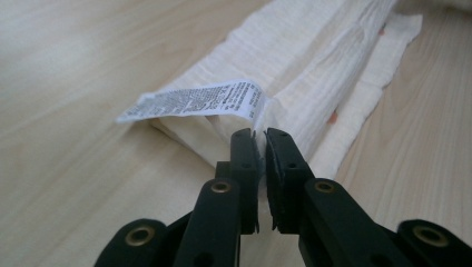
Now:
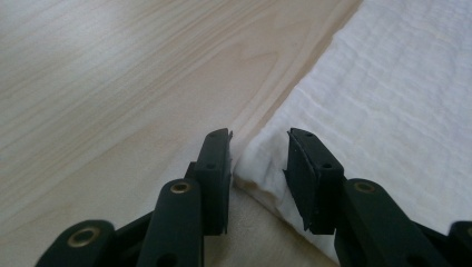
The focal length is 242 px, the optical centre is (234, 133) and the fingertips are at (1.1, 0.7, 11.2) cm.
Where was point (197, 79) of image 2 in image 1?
[128, 66]
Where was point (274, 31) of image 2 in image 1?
[192, 35]
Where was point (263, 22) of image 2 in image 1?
[184, 29]
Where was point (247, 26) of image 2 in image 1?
[172, 31]
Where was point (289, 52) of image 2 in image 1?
[201, 49]
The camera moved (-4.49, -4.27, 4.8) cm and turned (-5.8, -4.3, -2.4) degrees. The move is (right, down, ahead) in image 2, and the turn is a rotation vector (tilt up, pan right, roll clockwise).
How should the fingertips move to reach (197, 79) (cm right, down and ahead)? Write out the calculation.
Match in image 1: (128, 66)
Lens distortion: small
Corrected for the turn = (128, 66) rotated by (5.8, 4.3, 2.4) degrees = (149, 37)
Disparity in x = 149 - 197 = -48 px
Pixels from centre = 149 - 234 = -85 px
Depth = (focal length · move right - pixels from centre · move ahead) / disparity = (242 · (-4.49) - (-85) · 4.8) / (-48) = (-1086.58 - (-408)) / (-48) = -678.58 / (-48) = 14.1 cm
Right of the camera = (x - centre x) · depth / focal length = (197 - 234) · 14.1 / 242 = -2.2 cm
Down from the camera = (y - centre y) · depth / focal length = (79 - 133) · 14.1 / 242 = -3.1 cm
From the fingertips = (right, down, depth) - fingertips = (-2.2, -3.1, 14.1) - (1.1, 0.7, 11.2) = (-3.3, -3.8, 2.9) cm
Between the fingers? no
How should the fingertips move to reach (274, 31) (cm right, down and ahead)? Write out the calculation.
Match in image 1: (192, 35)
Lens distortion: small
Corrected for the turn = (192, 35) rotated by (5.8, 4.3, 2.4) degrees = (214, 5)
Disparity in x = 214 - 274 = -60 px
Pixels from centre = 214 - 234 = -20 px
Depth = (focal length · move right - pixels from centre · move ahead) / disparity = (242 · (-4.49) - (-20) · 4.8) / (-60) = (-1086.58 - (-96)) / (-60) = -990.58 / (-60) = 16.5 cm
Right of the camera = (x - centre x) · depth / focal length = (274 - 234) · 16.5 / 242 = 2.7 cm
Down from the camera = (y - centre y) · depth / focal length = (31 - 133) · 16.5 / 242 = -7.0 cm
From the fingertips = (right, down, depth) - fingertips = (2.7, -7.0, 16.5) - (1.1, 0.7, 11.2) = (1.6, -7.7, 5.3) cm
Between the fingers? no
